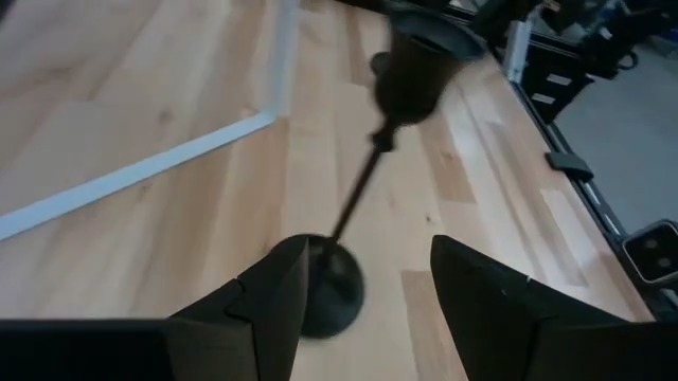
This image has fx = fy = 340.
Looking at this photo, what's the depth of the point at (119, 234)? 234 mm
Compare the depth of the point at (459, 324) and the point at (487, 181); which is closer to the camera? the point at (459, 324)
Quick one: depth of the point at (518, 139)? 478 mm
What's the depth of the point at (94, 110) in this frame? 296 mm
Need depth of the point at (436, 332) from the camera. 257 mm
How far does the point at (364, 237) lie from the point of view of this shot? 294 mm
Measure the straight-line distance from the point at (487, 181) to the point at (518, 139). 128 mm
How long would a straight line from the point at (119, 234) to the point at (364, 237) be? 183 mm
